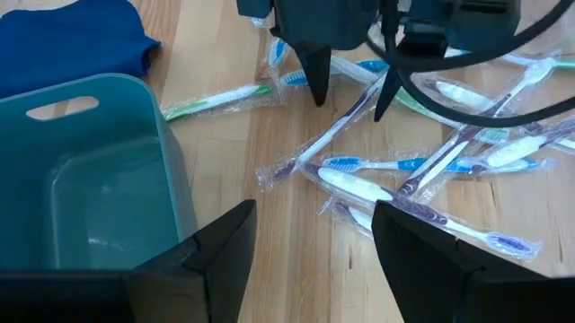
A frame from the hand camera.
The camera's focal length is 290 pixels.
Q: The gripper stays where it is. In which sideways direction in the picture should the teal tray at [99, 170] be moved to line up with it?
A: right
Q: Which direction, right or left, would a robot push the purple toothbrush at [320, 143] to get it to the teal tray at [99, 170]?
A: left
